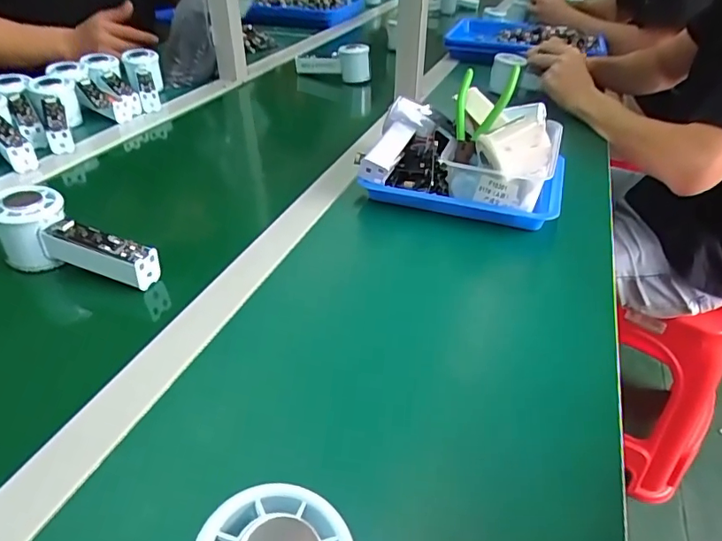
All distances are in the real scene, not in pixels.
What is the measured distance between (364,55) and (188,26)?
0.306 m

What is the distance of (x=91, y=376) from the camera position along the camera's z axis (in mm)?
646

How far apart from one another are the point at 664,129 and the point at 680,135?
0.077ft

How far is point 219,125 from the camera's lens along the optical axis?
0.936 m

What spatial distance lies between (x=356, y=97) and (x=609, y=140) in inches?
18.10

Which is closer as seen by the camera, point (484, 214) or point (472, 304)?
point (484, 214)

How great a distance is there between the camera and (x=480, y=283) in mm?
564

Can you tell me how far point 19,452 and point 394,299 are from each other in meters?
0.512

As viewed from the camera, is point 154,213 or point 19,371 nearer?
point 19,371

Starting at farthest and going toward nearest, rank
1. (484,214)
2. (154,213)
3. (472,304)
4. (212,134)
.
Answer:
1. (154,213)
2. (212,134)
3. (472,304)
4. (484,214)

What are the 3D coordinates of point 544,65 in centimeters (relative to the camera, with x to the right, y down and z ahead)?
(31.7, -35.3, 85.7)

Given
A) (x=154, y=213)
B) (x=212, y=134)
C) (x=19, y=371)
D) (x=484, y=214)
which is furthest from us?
(x=154, y=213)

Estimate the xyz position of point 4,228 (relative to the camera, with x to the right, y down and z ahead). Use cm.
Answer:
(-30.2, -3.6, 43.9)

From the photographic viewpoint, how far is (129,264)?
1.392ft

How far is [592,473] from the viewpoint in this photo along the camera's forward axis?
62.0cm

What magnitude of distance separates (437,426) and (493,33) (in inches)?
39.17

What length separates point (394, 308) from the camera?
58.0cm

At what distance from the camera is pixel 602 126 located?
0.714 metres

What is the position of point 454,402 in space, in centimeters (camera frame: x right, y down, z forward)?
(11.8, 16.7, 63.2)

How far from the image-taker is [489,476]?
24.97 inches

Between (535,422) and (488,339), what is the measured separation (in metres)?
0.130

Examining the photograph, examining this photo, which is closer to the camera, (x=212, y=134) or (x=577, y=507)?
(x=577, y=507)

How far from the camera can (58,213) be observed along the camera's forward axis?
449mm
